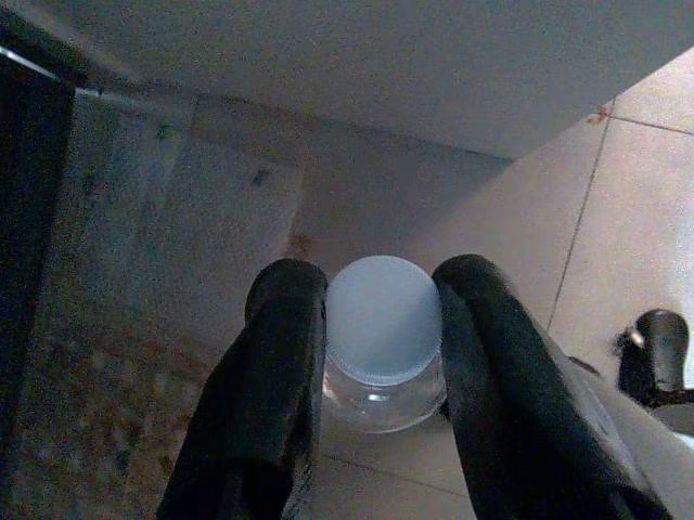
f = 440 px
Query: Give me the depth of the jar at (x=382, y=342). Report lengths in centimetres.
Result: Approx. 9.5 cm.
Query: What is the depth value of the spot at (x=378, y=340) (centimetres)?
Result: Approx. 9.5 cm.
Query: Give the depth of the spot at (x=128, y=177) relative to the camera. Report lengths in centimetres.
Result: Approx. 68.7 cm.
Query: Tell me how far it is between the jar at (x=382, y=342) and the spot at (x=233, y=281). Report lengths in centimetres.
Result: Approx. 60.0 cm.
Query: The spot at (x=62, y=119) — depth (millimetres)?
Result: Approx. 687 mm.
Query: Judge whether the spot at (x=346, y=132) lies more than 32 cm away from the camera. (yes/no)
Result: Yes.
